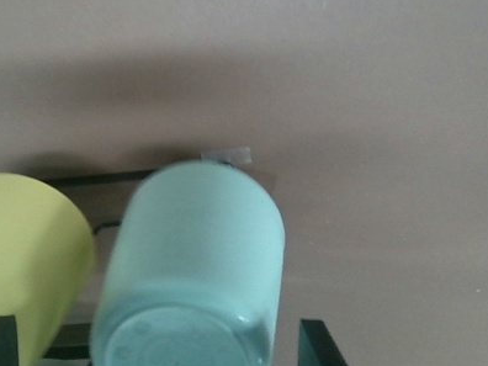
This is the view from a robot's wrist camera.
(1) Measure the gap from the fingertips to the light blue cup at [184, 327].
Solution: about 2.4 cm
